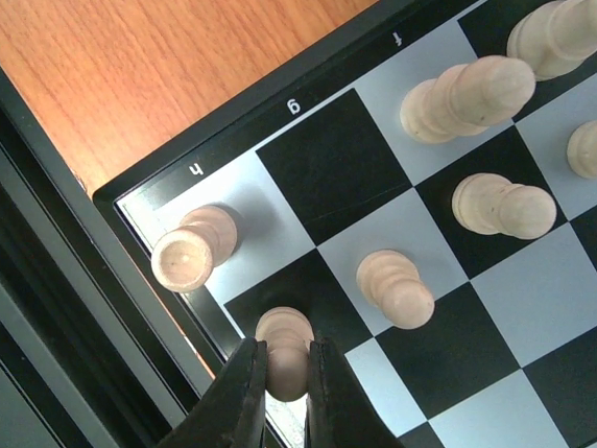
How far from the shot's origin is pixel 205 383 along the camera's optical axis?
6.44 inches

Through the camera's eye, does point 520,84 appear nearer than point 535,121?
Yes

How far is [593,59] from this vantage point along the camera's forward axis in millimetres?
109

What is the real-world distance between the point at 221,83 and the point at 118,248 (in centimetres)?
7.6

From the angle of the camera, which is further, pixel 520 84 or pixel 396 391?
pixel 396 391

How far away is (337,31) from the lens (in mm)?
108

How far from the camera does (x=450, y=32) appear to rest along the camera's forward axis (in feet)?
0.35

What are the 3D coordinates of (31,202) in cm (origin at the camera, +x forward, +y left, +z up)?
(15.1, 10.2, 0.8)

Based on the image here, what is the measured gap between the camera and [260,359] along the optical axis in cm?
8.3

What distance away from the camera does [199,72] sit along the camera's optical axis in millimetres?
123

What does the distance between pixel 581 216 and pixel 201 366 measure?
5.46 inches

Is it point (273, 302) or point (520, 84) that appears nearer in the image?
point (520, 84)

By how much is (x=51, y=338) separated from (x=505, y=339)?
0.15 m

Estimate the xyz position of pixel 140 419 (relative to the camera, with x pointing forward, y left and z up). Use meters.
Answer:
(0.157, 0.061, -0.076)

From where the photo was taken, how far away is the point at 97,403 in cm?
14.6

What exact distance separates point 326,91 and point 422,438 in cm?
10.6

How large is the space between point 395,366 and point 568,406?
0.176 ft

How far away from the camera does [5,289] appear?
13.7 centimetres

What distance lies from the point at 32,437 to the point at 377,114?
0.16 m

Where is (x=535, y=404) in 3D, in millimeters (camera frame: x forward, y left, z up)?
(124, -71, -54)

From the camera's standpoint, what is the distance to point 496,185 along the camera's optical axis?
10.0 cm
